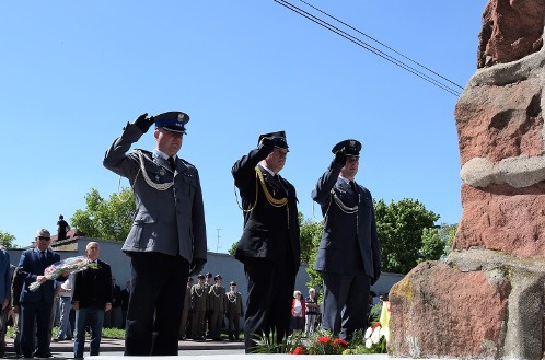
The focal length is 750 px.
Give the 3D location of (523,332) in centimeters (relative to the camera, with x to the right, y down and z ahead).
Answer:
(72, 44, 213)

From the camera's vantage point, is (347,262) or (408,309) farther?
(347,262)

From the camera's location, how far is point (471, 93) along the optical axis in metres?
2.54

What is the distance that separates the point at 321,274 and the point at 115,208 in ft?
184

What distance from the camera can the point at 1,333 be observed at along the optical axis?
1144 centimetres

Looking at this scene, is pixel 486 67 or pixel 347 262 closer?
pixel 486 67

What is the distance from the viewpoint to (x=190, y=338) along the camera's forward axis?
19847mm

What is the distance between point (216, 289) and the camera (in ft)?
67.1

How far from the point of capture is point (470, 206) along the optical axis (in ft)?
8.07

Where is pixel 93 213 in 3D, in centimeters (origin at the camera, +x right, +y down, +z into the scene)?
(-1504, 286, 6292)

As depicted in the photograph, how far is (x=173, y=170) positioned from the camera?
17.5 feet

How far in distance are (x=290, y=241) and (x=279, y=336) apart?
76 centimetres

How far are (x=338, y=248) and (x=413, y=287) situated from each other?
15.1ft

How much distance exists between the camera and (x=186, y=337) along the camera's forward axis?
20.0 metres

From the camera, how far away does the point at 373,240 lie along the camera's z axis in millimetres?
7376

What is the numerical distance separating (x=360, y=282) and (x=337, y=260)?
1.18 ft

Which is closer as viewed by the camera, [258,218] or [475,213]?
[475,213]

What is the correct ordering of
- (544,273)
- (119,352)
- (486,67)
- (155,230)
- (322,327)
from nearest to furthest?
(544,273) → (486,67) → (155,230) → (322,327) → (119,352)

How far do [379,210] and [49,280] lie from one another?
44.5 m

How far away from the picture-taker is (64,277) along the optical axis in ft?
39.0

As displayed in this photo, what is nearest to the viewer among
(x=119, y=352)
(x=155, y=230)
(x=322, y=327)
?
(x=155, y=230)

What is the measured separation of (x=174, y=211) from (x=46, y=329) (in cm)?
676

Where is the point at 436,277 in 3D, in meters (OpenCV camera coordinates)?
(0.52, 0.31, 2.37)
